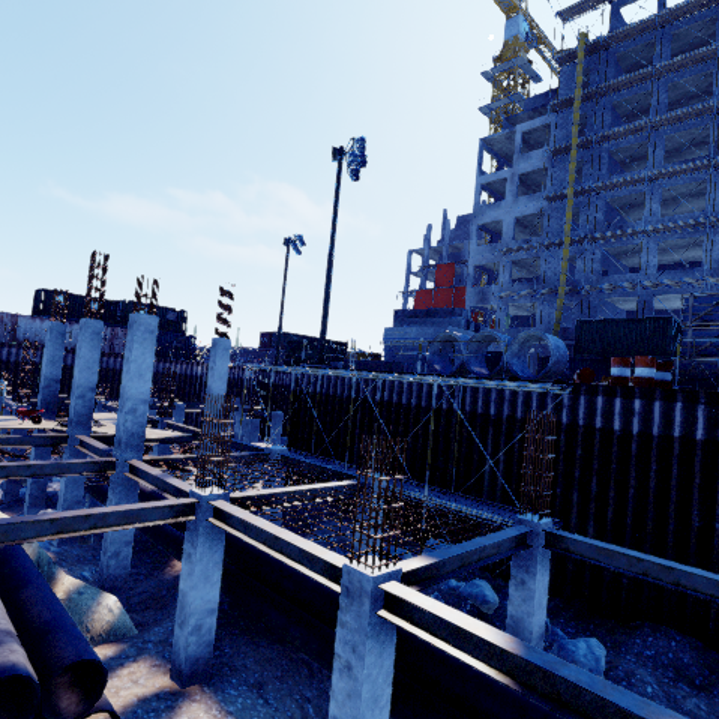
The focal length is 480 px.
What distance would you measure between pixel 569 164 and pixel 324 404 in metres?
29.3

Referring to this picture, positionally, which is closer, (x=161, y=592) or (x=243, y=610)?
(x=243, y=610)

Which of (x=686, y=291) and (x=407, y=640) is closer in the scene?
(x=407, y=640)

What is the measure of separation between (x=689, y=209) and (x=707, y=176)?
704cm

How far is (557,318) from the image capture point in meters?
35.9

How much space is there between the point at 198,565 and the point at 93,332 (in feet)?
36.7

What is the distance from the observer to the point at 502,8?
2300 inches

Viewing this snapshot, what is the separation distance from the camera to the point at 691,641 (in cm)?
1105

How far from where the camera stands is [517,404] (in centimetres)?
1539

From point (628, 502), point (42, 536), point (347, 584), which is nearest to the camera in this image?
point (347, 584)

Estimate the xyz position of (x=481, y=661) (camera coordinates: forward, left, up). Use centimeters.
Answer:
(548, -143, -352)

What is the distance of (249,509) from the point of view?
1048 centimetres

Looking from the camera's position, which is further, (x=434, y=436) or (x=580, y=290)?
(x=580, y=290)

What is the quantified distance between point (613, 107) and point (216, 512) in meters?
44.5

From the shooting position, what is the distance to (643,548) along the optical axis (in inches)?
483

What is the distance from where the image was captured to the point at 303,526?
65.0 feet

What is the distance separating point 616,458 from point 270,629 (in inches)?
395

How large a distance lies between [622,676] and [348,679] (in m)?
7.48

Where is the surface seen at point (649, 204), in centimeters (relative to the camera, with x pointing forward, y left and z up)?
(3462, -2177, 1155)

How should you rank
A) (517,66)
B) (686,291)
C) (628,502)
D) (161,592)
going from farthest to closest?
(517,66), (686,291), (161,592), (628,502)

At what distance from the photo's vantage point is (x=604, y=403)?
13.4 m

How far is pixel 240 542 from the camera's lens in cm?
1372

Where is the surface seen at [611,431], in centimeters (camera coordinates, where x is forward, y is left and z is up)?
(1316, -720, -206)
